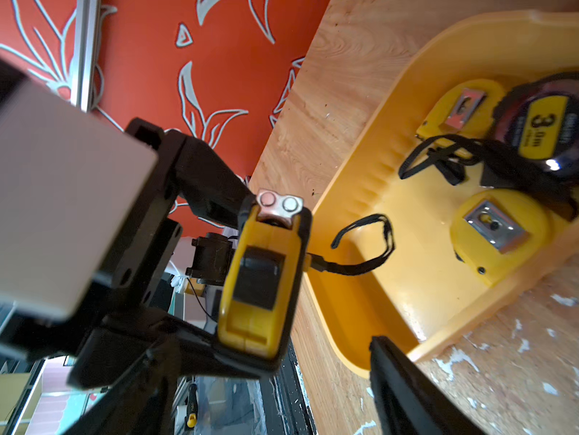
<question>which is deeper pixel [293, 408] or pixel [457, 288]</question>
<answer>Pixel [293, 408]</answer>
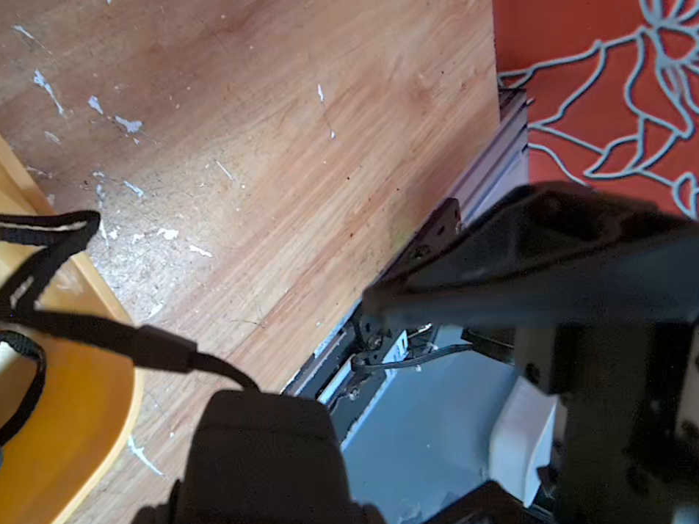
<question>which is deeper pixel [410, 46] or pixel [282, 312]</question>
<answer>Pixel [410, 46]</answer>
